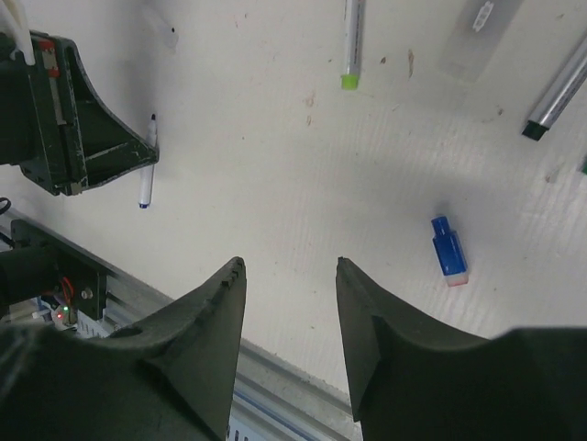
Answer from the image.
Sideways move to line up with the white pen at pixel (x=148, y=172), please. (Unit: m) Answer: left: 0.136 metres
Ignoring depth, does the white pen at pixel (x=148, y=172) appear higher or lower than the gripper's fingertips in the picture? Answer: higher
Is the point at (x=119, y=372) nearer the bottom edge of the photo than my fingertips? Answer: yes
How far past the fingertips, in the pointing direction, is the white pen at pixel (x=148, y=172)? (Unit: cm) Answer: approximately 16.5 centimetres
